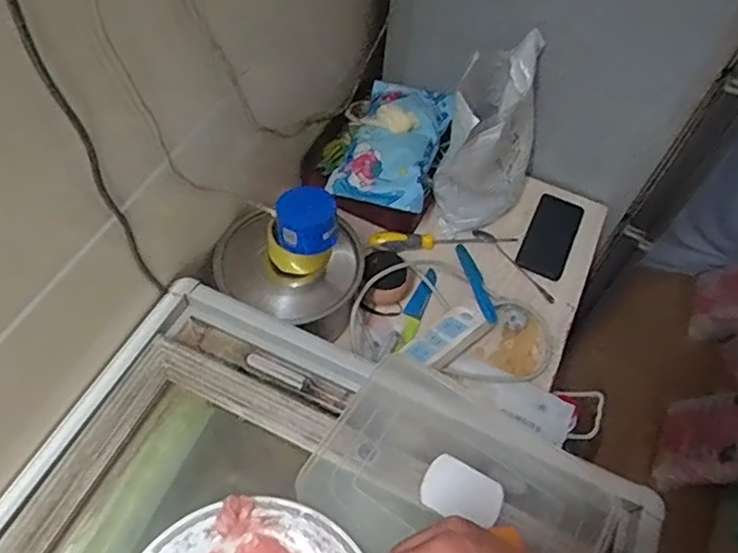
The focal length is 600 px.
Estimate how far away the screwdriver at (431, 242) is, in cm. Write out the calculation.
Edges: (368, 241), (517, 241)
Physical size across the view ≈ 24.2 cm
Size in pixels = 517 - 368 = 149 px
Depth = focal length * physical size / size in pixels = 600 * 24.2 / 149 = 97.4 cm
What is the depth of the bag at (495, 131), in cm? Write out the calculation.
Edges: (532, 29), (482, 227)
Physical size across the view ≈ 31.4 cm
Size in pixels = sqrt((532 - 482)^2 + (227 - 29)^2) = 204 px
Depth = focal length * physical size / size in pixels = 600 * 31.4 / 204 = 92.4 cm
